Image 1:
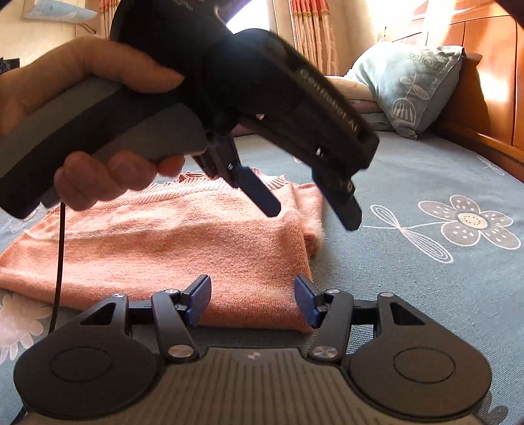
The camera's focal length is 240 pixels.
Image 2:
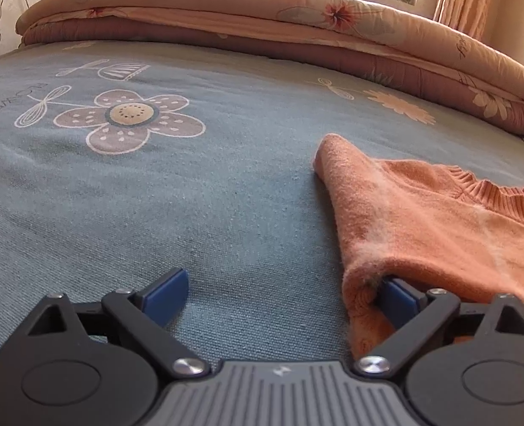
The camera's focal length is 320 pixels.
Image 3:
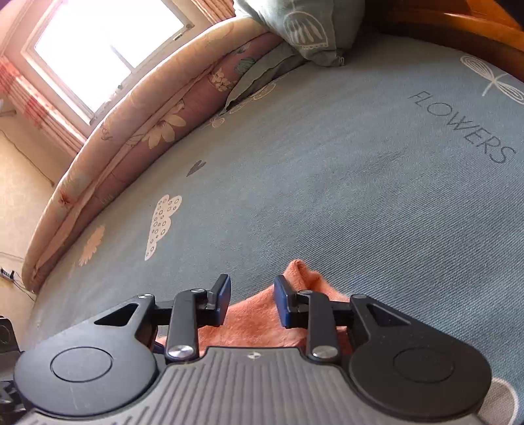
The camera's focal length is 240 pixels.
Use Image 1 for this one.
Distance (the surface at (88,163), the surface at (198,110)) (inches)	2.4
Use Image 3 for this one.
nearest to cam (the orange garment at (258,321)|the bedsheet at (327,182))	orange garment
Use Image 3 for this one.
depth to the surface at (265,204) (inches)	9.1
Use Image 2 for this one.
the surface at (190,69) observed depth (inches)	19.3
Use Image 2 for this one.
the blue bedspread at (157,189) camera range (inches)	8.5
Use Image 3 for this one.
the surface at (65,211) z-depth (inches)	28.2
